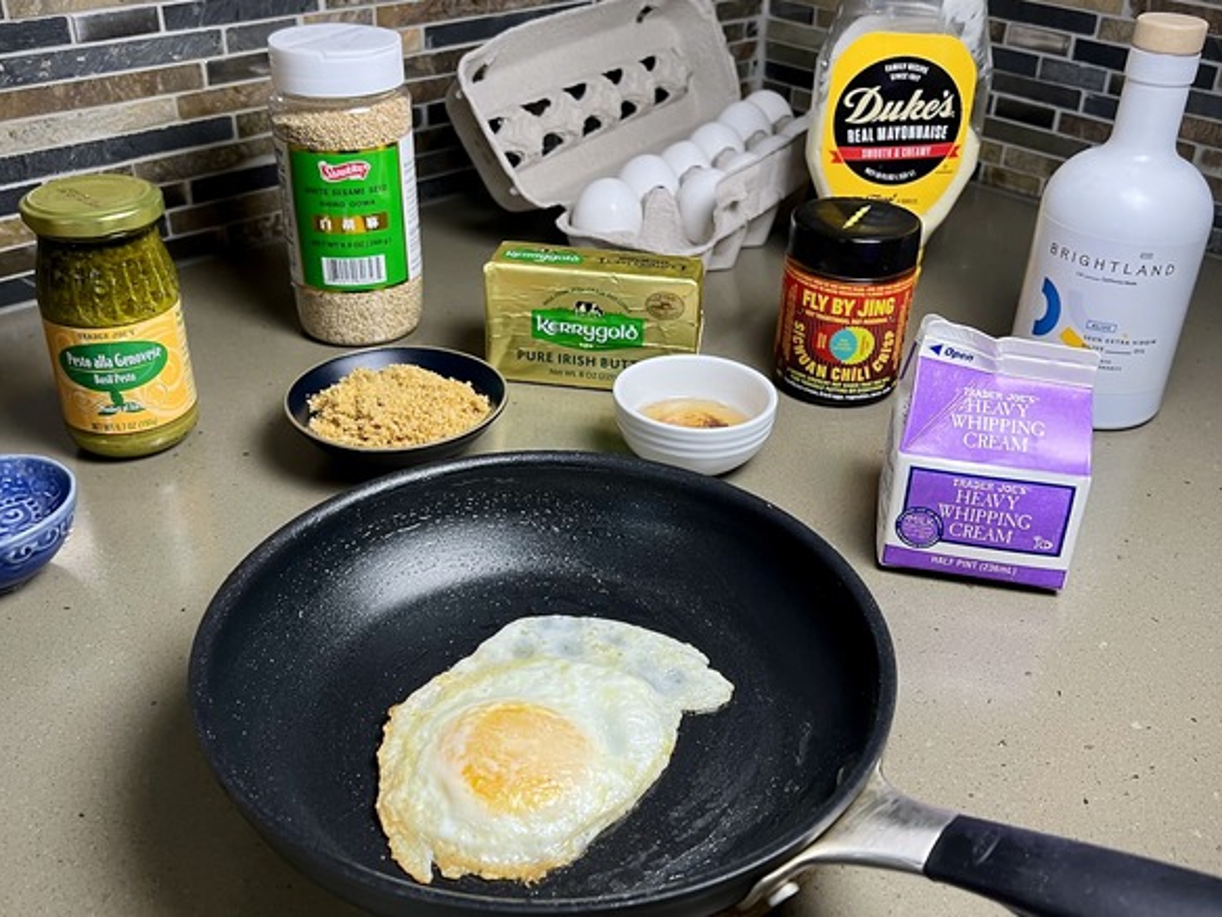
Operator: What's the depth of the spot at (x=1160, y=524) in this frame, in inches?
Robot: 31.9 in or so.
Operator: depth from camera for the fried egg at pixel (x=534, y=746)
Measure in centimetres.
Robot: 65.1 cm or so.
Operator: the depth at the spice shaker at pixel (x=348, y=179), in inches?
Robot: Depth: 34.5 in.
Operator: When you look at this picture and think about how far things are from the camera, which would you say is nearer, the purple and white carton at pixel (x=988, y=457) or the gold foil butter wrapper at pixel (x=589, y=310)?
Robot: It's the purple and white carton.
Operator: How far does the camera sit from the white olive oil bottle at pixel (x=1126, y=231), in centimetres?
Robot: I'd say 81.5 cm.
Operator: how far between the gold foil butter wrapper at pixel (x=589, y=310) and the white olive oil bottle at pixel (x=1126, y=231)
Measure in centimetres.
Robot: Close to 26.6 cm.
